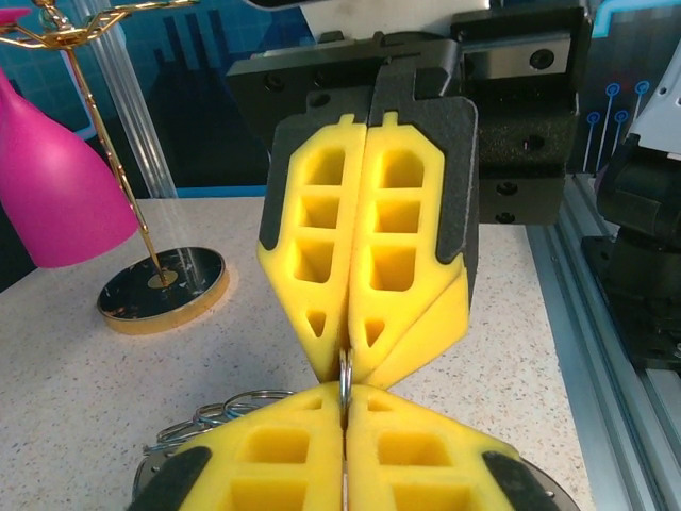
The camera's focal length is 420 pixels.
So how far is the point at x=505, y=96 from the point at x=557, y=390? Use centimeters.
The actual distance between the point at x=505, y=96 and the point at x=557, y=390 is close to 28.4 cm.
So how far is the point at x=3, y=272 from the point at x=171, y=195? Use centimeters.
The actual distance between the point at x=3, y=272 and the point at x=171, y=195 is close to 34.1 cm.
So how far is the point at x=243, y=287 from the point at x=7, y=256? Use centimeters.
The actual distance between the point at x=243, y=287 and the point at x=7, y=256 is close to 36.7 cm.
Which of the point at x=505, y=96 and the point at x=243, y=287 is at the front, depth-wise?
In this photo, of the point at x=505, y=96 and the point at x=243, y=287, the one closer to the camera is the point at x=505, y=96.
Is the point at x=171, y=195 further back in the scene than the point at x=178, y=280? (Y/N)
Y
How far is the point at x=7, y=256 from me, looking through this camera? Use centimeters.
From the viewpoint of this photo, the point at x=7, y=256 is 58.6 cm away.
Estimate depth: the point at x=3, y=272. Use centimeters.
The z-distance from the camera to the point at x=3, y=272 is 58.1 cm.
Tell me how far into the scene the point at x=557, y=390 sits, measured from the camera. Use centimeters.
In this image, the depth of the point at x=557, y=390 is roughly 32.6 cm.
